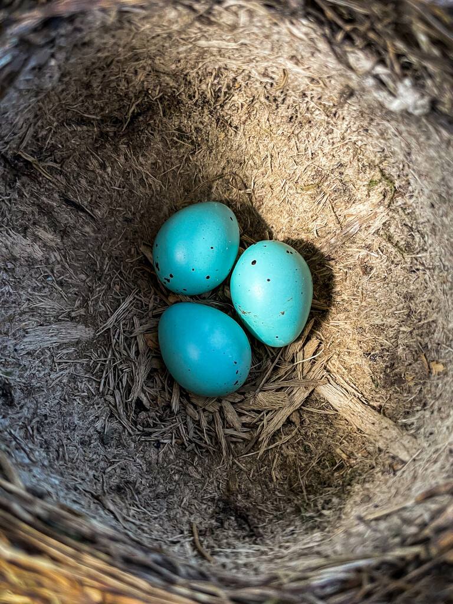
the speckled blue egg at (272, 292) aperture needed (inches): 0.8
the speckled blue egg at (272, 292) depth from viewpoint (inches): 5.0
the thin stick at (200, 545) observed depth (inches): 4.3
